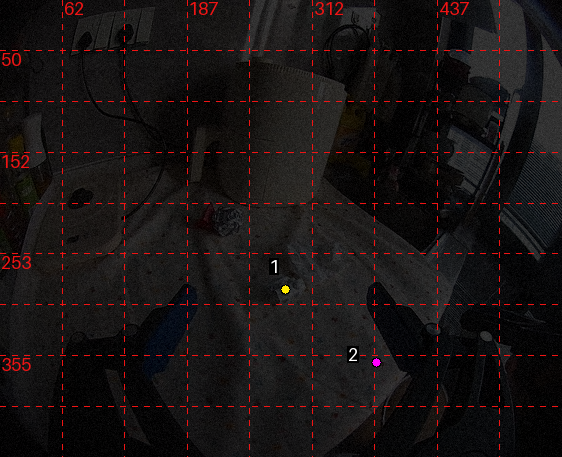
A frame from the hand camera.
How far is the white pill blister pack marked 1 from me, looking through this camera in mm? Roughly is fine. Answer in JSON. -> {"result_mm": 244}
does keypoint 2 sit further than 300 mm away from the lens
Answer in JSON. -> {"result": false}
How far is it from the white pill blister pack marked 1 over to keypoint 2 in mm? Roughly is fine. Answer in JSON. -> {"result_mm": 148}
